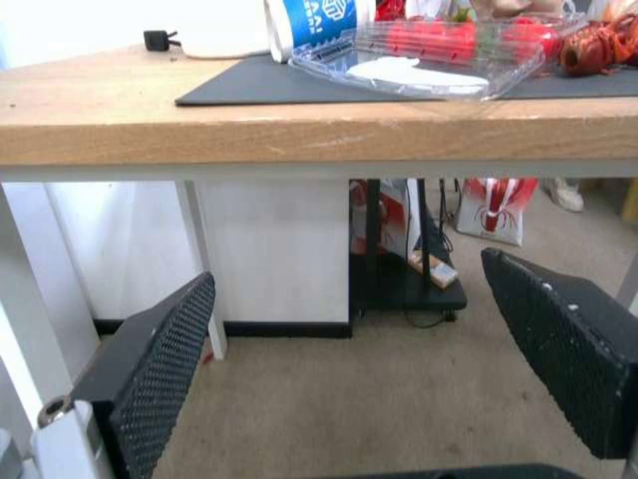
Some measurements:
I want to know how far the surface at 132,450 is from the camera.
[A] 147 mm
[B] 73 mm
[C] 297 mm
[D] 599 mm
B
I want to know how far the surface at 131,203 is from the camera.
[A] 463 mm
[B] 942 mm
B
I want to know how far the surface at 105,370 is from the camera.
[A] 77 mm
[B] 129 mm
A
